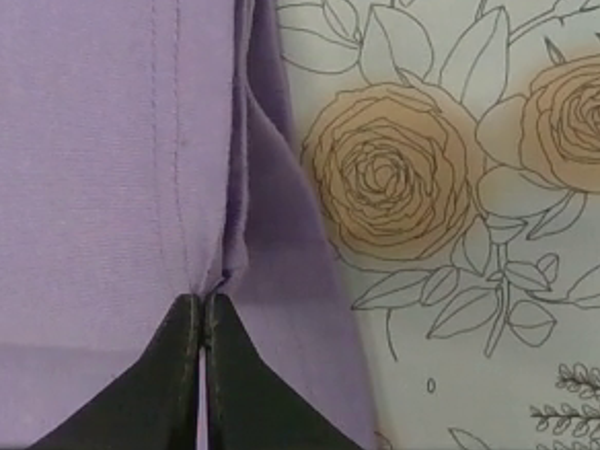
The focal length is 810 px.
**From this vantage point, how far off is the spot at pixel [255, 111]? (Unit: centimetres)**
Roughly 17.0 centimetres.

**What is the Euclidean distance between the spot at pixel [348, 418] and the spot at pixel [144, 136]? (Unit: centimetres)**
Roughly 7.9 centimetres.

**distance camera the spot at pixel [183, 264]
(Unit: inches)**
Roughly 7.1 inches.

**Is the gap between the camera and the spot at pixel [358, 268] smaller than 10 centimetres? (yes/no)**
No.

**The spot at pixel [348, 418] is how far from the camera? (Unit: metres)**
Roughly 0.188 metres.

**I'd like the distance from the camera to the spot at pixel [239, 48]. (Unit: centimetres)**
Roughly 16.5 centimetres.

